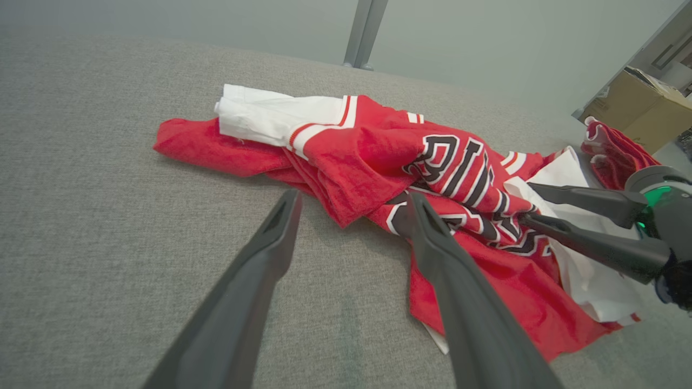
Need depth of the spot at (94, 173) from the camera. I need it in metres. 0.150 m.
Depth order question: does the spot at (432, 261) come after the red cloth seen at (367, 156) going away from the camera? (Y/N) N.
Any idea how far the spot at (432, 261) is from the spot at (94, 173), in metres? 0.192 m.
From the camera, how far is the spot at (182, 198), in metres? 0.160 m.
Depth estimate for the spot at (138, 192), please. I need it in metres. 0.153 m.
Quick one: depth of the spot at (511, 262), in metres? 0.168 m.
